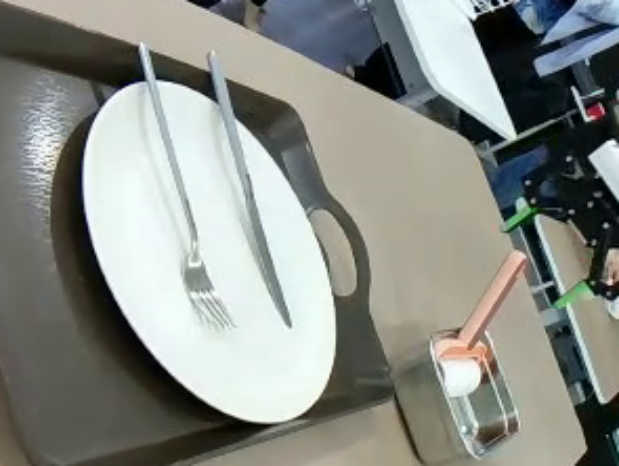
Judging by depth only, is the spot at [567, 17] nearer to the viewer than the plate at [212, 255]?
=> no
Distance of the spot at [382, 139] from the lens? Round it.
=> about 96 centimeters
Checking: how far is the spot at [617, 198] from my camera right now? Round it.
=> about 61 centimeters
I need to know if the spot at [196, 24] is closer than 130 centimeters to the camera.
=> yes
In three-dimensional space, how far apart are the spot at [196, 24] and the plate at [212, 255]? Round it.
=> about 25 centimeters
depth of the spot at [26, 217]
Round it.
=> about 42 centimeters
